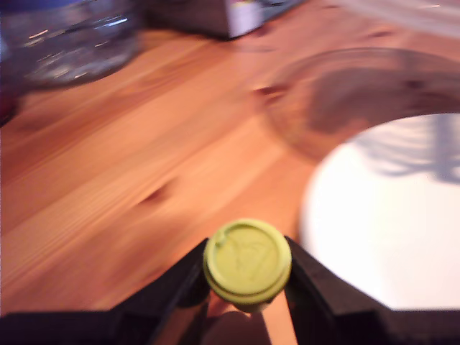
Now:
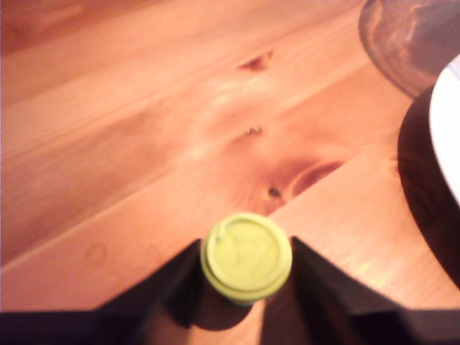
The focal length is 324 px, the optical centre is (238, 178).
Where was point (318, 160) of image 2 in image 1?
hidden
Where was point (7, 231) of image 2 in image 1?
out of view
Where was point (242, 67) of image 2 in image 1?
[145, 201]
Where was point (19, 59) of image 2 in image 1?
out of view
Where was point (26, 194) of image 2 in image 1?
out of view
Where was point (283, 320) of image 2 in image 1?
out of view
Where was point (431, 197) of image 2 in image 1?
hidden
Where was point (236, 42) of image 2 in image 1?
[139, 176]
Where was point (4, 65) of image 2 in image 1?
out of view
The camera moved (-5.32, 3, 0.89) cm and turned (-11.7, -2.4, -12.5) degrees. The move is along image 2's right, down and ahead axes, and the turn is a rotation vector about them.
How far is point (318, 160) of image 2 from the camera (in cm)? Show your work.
In image 1: hidden, so can't triangulate
Estimated depth ≈ 16.9 cm
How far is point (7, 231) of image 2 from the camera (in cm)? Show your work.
In image 1: out of view, so can't triangulate
Estimated depth ≈ 14.5 cm
